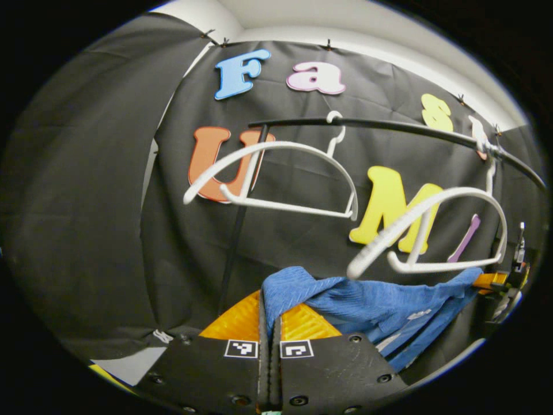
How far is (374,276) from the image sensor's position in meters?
0.529

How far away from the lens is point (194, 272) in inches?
25.16

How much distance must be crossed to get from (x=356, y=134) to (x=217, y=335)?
0.651 m

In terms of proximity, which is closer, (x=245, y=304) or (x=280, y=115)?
(x=245, y=304)

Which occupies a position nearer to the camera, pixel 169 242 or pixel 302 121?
pixel 302 121

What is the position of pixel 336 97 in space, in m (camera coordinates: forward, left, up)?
(0.524, -0.217, 0.449)

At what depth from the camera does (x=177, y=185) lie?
1.979ft

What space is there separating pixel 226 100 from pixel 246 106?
95 millimetres

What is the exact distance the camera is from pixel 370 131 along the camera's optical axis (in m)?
0.519

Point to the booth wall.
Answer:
(95,191)

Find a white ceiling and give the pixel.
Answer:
[308, 17]

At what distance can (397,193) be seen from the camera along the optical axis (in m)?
0.496

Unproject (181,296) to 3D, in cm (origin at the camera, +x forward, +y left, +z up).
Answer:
(65.5, 42.6, -45.2)

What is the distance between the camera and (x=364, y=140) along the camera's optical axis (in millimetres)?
525

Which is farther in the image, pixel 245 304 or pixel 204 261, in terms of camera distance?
pixel 204 261

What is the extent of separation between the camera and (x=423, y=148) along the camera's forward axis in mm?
483

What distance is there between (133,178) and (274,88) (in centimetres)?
63.7

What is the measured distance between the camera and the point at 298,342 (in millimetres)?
63

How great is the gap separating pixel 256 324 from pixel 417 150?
0.731m
